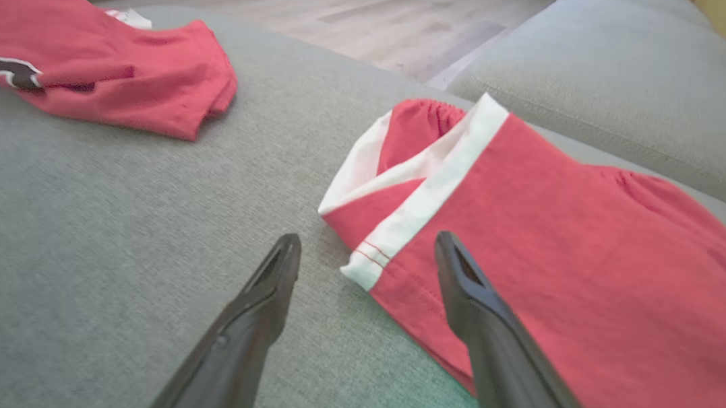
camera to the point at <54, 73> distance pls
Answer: 21.6 centimetres
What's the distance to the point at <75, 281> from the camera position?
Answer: 14.4 centimetres
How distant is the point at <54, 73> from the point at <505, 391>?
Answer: 30.5 centimetres
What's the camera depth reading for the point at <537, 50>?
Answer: 54.0 centimetres
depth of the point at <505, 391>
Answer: 5.8 centimetres
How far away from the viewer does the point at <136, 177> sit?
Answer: 19.0 centimetres
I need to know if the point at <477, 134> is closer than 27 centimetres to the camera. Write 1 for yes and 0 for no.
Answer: 1
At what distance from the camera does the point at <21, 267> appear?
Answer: 14.7 centimetres
